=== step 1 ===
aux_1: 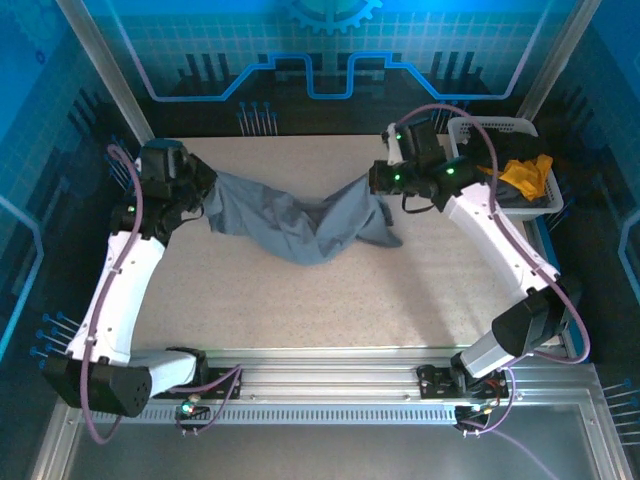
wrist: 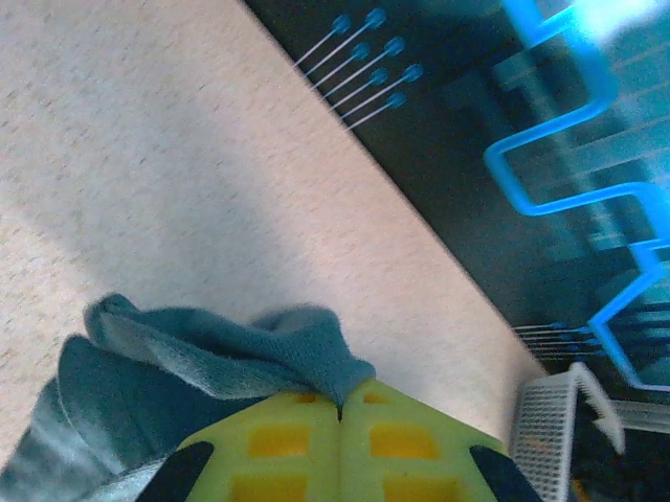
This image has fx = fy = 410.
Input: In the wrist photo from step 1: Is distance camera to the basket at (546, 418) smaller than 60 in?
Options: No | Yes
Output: Yes
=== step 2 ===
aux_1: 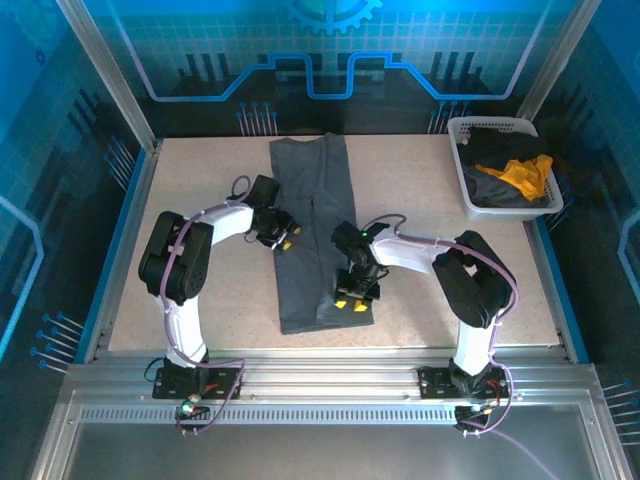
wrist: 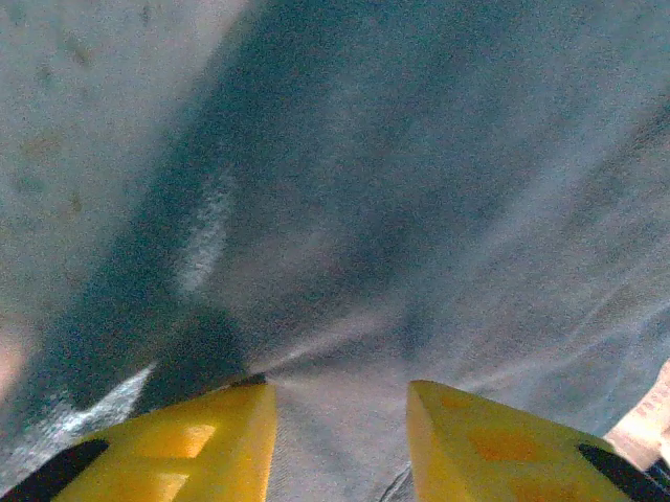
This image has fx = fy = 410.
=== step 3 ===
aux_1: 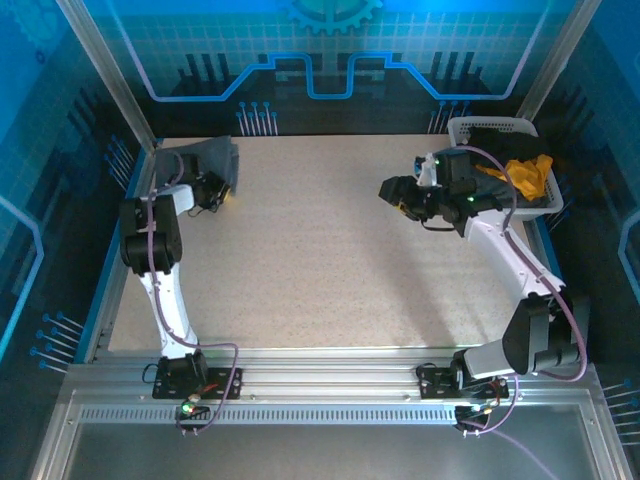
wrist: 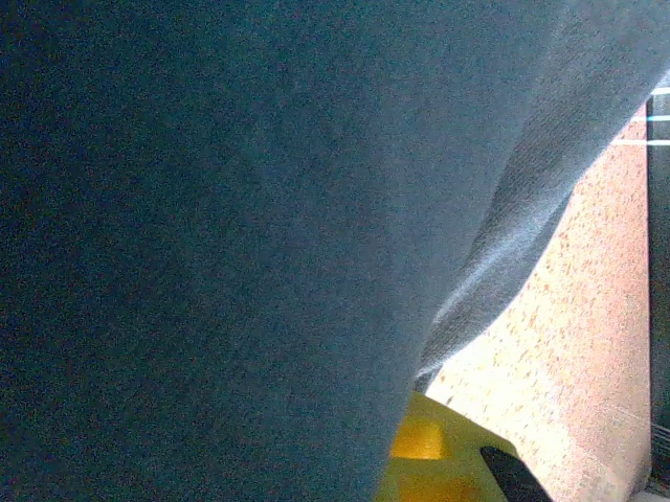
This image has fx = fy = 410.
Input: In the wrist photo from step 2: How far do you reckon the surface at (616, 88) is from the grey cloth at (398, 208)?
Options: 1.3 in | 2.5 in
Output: 2.5 in
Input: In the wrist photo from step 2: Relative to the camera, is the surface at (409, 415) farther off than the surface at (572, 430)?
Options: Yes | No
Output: Yes
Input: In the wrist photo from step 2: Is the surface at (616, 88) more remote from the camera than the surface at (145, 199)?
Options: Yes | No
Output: Yes
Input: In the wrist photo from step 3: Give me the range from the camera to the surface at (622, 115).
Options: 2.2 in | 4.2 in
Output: 4.2 in
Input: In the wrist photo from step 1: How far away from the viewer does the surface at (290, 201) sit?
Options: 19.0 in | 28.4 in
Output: 19.0 in
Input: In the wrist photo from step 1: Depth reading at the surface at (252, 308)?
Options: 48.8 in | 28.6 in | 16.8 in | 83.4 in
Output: 16.8 in
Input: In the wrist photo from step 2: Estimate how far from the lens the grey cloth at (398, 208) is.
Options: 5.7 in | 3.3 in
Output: 3.3 in
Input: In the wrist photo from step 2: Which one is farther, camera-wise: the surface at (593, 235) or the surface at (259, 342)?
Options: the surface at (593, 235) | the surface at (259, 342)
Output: the surface at (593, 235)
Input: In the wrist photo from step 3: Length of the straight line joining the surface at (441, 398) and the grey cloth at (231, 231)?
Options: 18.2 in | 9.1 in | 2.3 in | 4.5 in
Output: 4.5 in
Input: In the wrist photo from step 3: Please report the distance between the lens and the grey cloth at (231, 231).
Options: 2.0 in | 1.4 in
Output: 2.0 in
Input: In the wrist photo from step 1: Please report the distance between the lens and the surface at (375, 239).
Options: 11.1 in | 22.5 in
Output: 22.5 in
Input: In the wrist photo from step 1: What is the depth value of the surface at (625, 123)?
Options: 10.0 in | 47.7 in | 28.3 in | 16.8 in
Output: 16.8 in
